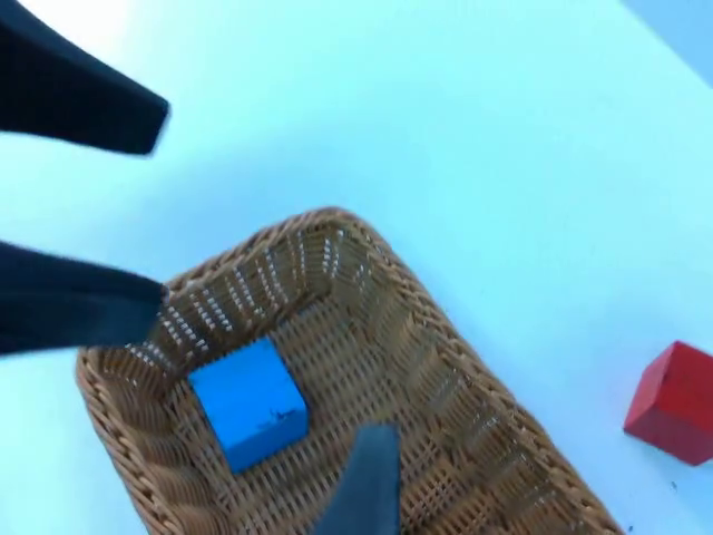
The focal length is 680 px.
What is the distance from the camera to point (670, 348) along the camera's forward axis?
0.413 m

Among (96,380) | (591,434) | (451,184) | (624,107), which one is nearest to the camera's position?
(96,380)

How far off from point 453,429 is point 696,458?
14.9cm

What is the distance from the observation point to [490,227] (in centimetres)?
50.6

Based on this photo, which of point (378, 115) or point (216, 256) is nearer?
point (216, 256)

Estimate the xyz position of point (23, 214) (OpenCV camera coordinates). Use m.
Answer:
(-0.241, -0.053, 0.499)

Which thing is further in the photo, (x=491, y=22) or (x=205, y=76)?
(x=491, y=22)

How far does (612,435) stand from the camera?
43.3cm

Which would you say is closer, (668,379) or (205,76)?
(668,379)

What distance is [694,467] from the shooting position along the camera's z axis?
1.396 ft

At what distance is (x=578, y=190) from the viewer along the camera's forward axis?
1.723ft

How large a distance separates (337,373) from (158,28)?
14.11 inches

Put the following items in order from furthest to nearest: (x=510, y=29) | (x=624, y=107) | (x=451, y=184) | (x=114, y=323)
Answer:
(x=510, y=29) > (x=624, y=107) > (x=451, y=184) > (x=114, y=323)

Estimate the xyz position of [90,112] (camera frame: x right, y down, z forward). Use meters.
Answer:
(-0.081, -0.054, 0.211)

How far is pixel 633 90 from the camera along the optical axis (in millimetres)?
576

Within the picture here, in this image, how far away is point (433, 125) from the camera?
55.2 cm

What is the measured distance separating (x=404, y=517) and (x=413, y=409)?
6.5 cm

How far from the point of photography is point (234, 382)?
377mm

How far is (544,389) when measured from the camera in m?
0.446

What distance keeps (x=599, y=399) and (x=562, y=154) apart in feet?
0.666

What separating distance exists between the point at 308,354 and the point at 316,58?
278 millimetres

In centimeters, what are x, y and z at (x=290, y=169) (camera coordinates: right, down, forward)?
(-5.0, -9.1, 52.6)

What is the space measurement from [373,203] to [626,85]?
24.9 cm
